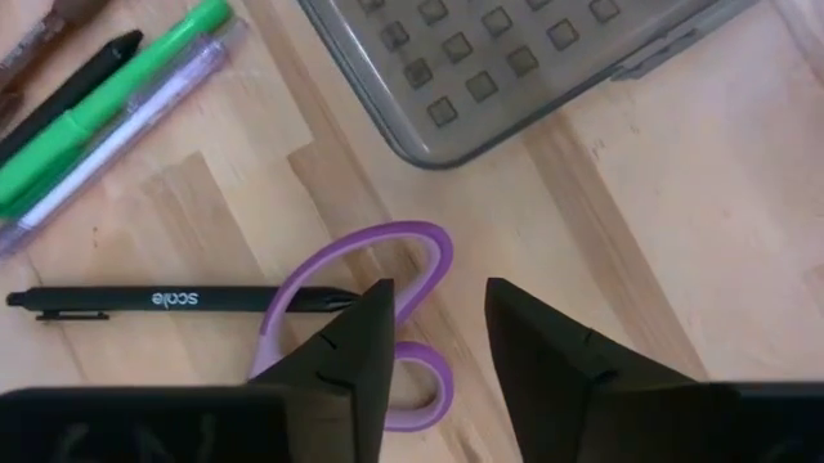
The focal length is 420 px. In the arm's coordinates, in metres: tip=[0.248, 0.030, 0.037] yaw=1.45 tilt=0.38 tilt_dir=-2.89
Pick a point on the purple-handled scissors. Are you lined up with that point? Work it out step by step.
Purple-handled scissors: at (404, 419)
Spot straight below the gripper: (454, 278)
Error right in the image ≈ -0.018 m
Error up in the image ≈ -0.056 m
Image right, in the arm's axes = (cos(yaw), sin(yaw)) = (cos(1.45), sin(1.45)) = (0.121, 0.993)
Image up, in the arm's axes = (-sin(yaw), cos(yaw)) = (-0.993, 0.121)
Move = error right · image right + error up · image up = -0.018 · (0.121, 0.993) + (-0.056) · (-0.993, 0.121) = (0.053, -0.025) m
Goal = tip + move = (0.248, 0.030) + (0.053, -0.025) = (0.301, 0.005) m
Length of the move = √(0.053² + (-0.025)²) = 0.059 m
Lined up (within 0.02 m)? 0.059 ≥ 0.02, so no
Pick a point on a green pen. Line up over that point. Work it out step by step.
Green pen: at (53, 152)
Spot straight below the gripper: (454, 278)
Error right in the image ≈ -0.158 m
Error up in the image ≈ 0.047 m
Image right, in the arm's axes = (cos(yaw), sin(yaw)) = (cos(1.45), sin(1.45)) = (0.121, 0.993)
Image up, in the arm's axes = (-sin(yaw), cos(yaw)) = (-0.993, 0.121)
Move = error right · image right + error up · image up = -0.158 · (0.121, 0.993) + 0.047 · (-0.993, 0.121) = (-0.066, -0.151) m
Goal = tip + move = (0.248, 0.030) + (-0.066, -0.151) = (0.182, -0.121) m
Length of the move = √((-0.066)² + (-0.151)²) = 0.165 m
Already lined up (within 0.02 m)? 0.165 ≥ 0.02, so no
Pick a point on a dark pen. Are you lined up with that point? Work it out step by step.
Dark pen: at (61, 302)
Spot straight below the gripper: (454, 278)
Error right in the image ≈ -0.159 m
Error up in the image ≈ -0.013 m
Image right, in the arm's axes = (cos(yaw), sin(yaw)) = (cos(1.45), sin(1.45)) = (0.121, 0.993)
Image up, in the arm's axes = (-sin(yaw), cos(yaw)) = (-0.993, 0.121)
Move = error right · image right + error up · image up = -0.159 · (0.121, 0.993) + (-0.013) · (-0.993, 0.121) = (-0.006, -0.159) m
Goal = tip + move = (0.248, 0.030) + (-0.006, -0.159) = (0.242, -0.129) m
Length of the move = √((-0.006)² + (-0.159)²) = 0.159 m
Lined up (within 0.02 m)? 0.159 ≥ 0.02, so no
